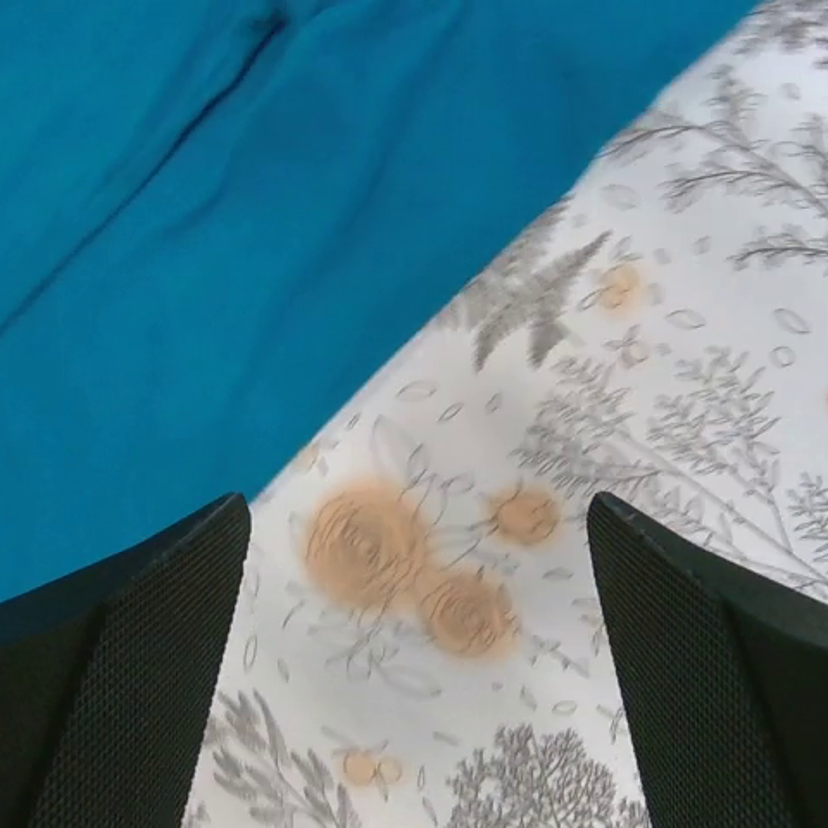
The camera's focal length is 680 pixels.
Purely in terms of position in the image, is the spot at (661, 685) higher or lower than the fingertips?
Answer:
In the image, the spot at (661, 685) appears lower than the fingertips.
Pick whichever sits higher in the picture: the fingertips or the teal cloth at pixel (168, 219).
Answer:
The teal cloth at pixel (168, 219) is higher in the picture.
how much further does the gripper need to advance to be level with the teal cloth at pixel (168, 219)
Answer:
Still 4.9 in.
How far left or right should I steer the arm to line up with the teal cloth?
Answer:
Around 3.5 in left.
